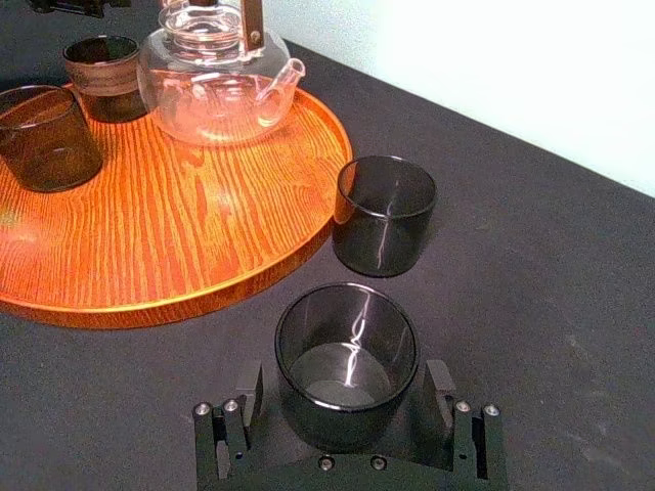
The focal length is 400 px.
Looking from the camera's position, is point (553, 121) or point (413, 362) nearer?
point (413, 362)

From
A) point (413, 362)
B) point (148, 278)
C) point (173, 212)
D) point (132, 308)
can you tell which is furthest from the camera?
point (173, 212)

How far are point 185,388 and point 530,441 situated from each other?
185mm

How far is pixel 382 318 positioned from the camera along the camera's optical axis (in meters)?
0.212

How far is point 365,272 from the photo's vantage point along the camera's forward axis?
0.276 m

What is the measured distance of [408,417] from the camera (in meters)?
0.214

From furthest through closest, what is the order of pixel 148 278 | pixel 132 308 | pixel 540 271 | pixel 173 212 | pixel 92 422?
pixel 173 212 > pixel 540 271 > pixel 148 278 > pixel 132 308 > pixel 92 422

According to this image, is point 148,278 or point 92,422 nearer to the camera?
point 92,422

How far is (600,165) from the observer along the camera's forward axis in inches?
14.99

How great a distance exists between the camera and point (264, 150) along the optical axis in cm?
37.2

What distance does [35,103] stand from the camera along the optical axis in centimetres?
32.4

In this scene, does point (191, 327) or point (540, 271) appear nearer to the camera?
point (191, 327)

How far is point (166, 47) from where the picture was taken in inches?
13.16

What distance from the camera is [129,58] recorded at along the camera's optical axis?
36.2 cm

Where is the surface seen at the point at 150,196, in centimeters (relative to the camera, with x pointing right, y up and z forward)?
(-14.4, 4.4, 32.3)

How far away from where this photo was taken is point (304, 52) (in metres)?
0.537

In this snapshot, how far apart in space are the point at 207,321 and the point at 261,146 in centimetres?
19.1

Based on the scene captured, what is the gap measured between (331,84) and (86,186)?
28.7cm

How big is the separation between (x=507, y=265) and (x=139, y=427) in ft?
0.834

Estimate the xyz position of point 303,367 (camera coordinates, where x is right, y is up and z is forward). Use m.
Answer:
(-0.015, -0.065, 0.227)

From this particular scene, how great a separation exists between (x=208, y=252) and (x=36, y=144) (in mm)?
148

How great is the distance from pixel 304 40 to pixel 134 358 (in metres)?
0.485

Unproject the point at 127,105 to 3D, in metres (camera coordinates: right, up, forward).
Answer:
(-0.195, 0.141, 0.384)
